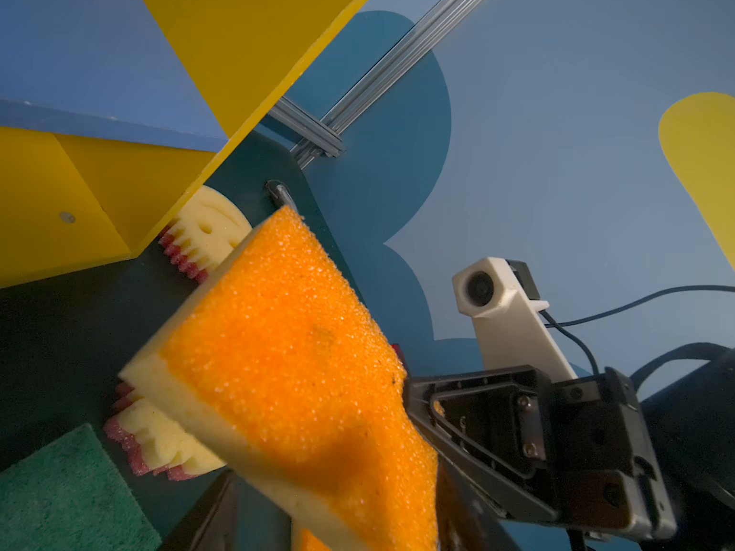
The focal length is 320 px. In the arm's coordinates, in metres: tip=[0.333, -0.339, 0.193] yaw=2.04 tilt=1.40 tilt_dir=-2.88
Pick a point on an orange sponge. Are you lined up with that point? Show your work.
Orange sponge: at (292, 365)
Spot straight below the gripper: (327, 486)
Error right in the image: about -0.019 m
Error up in the image: about 0.029 m
Image right, in the arm's axes = (cos(yaw), sin(yaw)) = (cos(2.04), sin(2.04)) = (-0.452, 0.892)
Image up, in the arm's axes = (-sin(yaw), cos(yaw)) = (-0.892, -0.452)
Move = error right * image right + error up * image up = -0.019 * (-0.452, 0.892) + 0.029 * (-0.892, -0.452) = (-0.017, -0.030) m
New position = tip + move = (0.333, -0.339) + (-0.017, -0.030) = (0.316, -0.369) m
Distance to move = sqrt((-0.017)^2 + (-0.030)^2) = 0.034 m
Lined up (within 0.02 m)? 0.034 >= 0.02, so no
